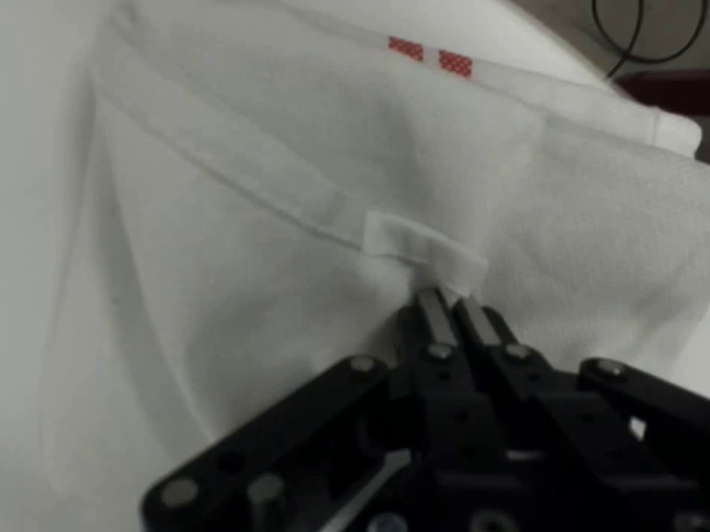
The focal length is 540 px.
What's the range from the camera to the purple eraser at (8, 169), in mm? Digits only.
Can't see any purple eraser
Can the camera see the towel right now? Answer yes or no.
Yes
